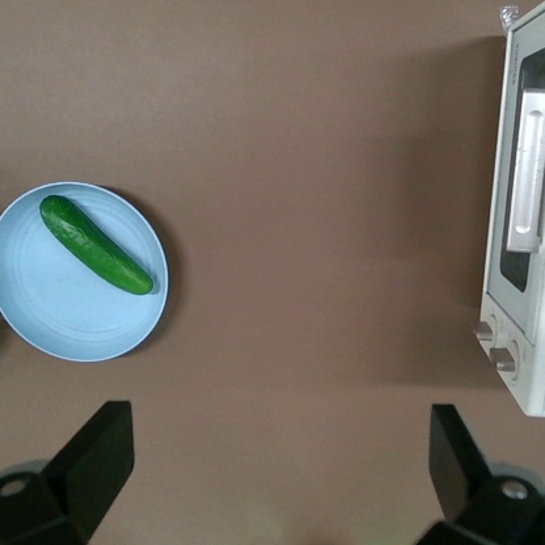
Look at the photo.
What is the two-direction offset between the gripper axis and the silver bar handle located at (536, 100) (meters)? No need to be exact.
Move 0.18 m to the right and 0.13 m up.
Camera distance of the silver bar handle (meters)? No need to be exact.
The silver bar handle sits about 0.40 m away.
